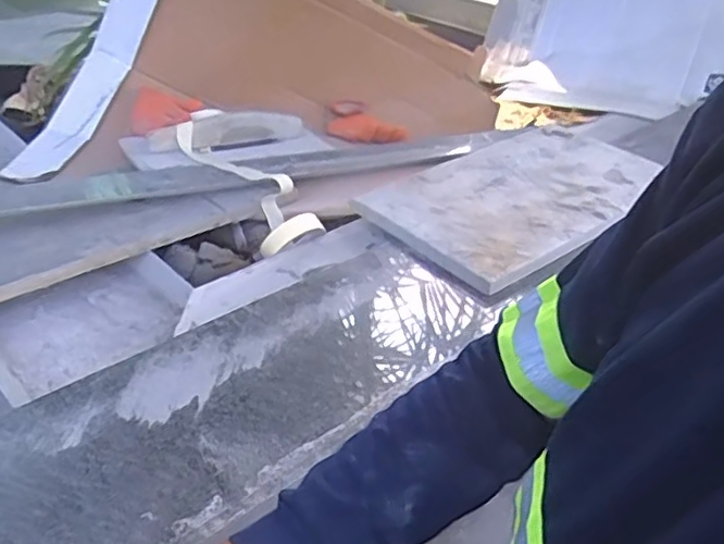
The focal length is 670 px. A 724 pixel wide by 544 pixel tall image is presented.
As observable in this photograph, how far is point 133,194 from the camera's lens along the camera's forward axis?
2.887ft

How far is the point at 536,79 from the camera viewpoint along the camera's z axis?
1395 millimetres

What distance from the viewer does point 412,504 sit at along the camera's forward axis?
421 millimetres

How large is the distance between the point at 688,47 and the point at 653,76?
7.6 centimetres

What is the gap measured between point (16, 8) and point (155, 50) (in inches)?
40.23

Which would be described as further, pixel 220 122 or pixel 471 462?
pixel 220 122

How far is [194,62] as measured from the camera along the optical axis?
1.28 metres

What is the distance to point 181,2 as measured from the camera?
1157 millimetres

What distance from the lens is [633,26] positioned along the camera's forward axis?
4.326 feet

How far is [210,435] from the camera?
0.57 m

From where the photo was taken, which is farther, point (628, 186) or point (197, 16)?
point (197, 16)

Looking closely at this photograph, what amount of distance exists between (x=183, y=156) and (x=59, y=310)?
0.990 feet

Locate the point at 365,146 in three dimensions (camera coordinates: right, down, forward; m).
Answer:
(0.006, -0.208, 1.109)

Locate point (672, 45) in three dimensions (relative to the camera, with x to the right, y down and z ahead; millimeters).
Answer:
(590, -431, 1271)

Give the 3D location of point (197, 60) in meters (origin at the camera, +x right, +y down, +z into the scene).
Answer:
(-0.317, -0.407, 1.287)

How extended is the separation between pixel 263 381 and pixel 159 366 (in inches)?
4.05

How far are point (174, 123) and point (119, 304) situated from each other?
338 millimetres

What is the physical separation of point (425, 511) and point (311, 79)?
1.23 m

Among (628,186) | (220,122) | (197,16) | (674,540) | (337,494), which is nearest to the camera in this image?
(674,540)

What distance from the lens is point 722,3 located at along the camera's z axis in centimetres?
122.5

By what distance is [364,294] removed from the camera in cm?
73.3

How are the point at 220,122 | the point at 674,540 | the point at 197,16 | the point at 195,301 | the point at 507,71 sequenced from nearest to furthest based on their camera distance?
the point at 674,540 < the point at 195,301 < the point at 220,122 < the point at 197,16 < the point at 507,71

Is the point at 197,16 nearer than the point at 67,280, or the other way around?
the point at 67,280
